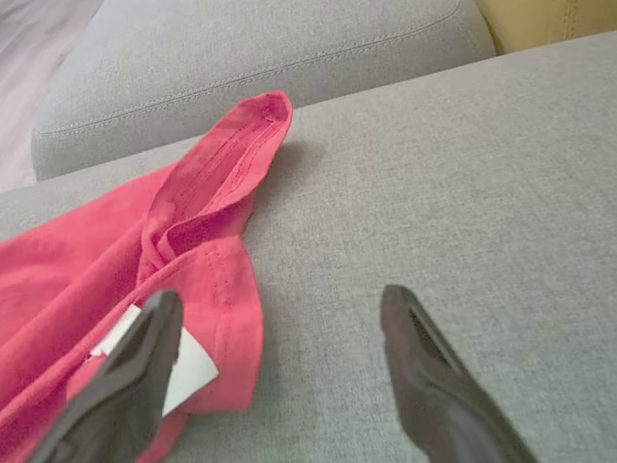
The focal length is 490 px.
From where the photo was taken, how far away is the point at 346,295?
0.715 ft

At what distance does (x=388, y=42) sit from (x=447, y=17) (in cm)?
7.0

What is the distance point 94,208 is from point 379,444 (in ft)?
0.674

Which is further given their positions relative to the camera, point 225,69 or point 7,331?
point 225,69

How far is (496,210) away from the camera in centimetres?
24.1

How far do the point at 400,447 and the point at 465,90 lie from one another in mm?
256

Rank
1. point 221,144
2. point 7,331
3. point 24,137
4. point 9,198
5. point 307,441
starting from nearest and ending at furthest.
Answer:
point 307,441, point 7,331, point 221,144, point 9,198, point 24,137

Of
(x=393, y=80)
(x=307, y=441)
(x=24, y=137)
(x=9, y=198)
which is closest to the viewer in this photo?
(x=307, y=441)

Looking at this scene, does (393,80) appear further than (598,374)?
Yes

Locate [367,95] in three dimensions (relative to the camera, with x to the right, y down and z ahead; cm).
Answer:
(4.4, -10.2, 38.3)

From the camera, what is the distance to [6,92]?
1775 mm

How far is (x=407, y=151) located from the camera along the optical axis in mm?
294

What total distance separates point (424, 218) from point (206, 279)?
113mm

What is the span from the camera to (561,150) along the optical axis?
0.266 meters

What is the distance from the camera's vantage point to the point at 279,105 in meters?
0.312

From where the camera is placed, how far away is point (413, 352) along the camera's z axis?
0.089 meters

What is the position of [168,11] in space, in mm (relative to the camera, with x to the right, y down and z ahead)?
(-188, -294, 663)

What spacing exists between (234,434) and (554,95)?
271 mm

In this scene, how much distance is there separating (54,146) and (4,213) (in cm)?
23.3

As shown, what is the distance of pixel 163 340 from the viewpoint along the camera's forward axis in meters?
0.092

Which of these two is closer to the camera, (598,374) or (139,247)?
(598,374)

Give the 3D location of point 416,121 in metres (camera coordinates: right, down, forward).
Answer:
(0.067, -0.069, 0.320)

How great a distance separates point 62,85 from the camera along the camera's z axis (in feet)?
2.003
